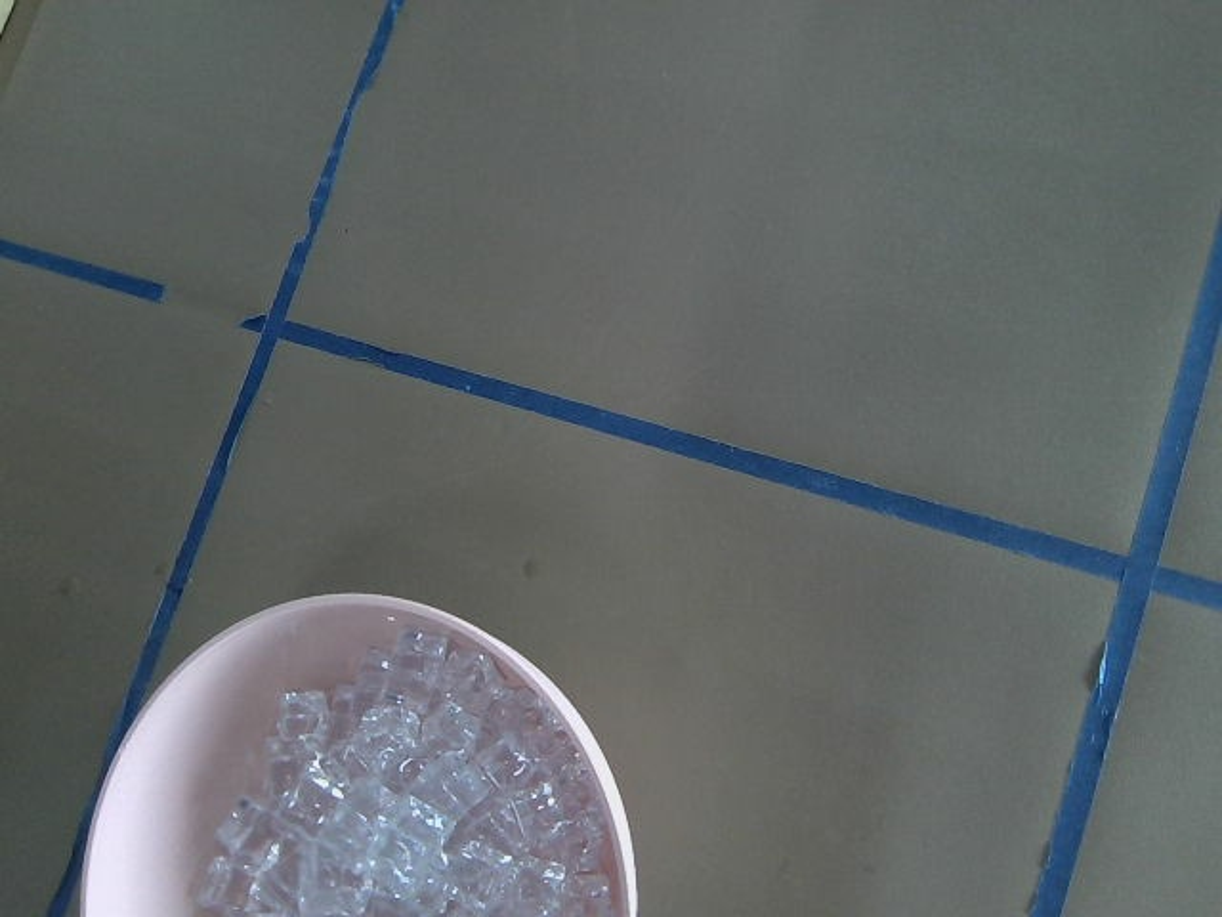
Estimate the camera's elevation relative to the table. 37.7 centimetres.
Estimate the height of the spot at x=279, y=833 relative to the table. 4.6 centimetres.
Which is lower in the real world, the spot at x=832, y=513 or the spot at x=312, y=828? The spot at x=832, y=513.
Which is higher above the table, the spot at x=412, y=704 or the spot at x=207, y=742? The spot at x=207, y=742.
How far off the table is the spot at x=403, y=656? 4.9 centimetres.
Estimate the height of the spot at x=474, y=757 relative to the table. 4.4 centimetres.
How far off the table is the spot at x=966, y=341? 0.0 centimetres.
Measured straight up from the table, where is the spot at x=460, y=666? 4.4 centimetres.
